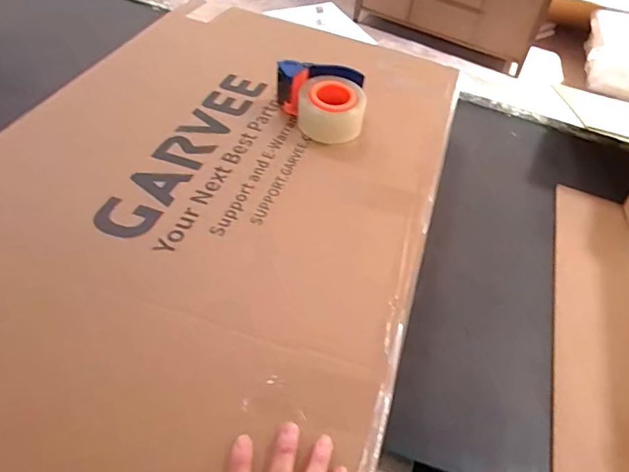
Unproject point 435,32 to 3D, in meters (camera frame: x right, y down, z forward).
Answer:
(0.708, -1.205, 2.577)

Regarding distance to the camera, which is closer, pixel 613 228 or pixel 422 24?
pixel 613 228

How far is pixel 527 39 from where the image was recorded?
7.542 ft

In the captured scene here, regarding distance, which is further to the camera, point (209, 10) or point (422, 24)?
point (422, 24)

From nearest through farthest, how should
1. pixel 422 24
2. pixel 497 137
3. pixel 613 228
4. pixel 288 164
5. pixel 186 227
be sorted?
1. pixel 186 227
2. pixel 288 164
3. pixel 613 228
4. pixel 497 137
5. pixel 422 24

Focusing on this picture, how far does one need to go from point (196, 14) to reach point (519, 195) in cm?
75.1

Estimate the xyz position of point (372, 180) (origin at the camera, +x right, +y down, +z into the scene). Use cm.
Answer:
(8.4, -8.3, 66.4)

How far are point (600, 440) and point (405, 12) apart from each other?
99.53 inches

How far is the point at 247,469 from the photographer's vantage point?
443 millimetres

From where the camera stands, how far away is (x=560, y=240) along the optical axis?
2.733ft

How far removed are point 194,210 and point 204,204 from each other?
16mm

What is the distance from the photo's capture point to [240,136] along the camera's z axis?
709 mm

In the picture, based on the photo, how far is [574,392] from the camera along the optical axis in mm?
663

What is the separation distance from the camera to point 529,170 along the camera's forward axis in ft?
3.147

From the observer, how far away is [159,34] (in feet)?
2.830

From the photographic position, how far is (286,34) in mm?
889

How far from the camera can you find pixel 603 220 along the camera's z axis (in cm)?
87.5

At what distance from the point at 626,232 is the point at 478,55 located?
2.019 m

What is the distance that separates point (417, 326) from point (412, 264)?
0.177 m

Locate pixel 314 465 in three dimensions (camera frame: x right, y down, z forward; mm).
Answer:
(2, 199, 439)

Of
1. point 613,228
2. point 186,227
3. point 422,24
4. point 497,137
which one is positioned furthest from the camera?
point 422,24

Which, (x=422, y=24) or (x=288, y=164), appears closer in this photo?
(x=288, y=164)

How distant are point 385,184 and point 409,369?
28.3cm
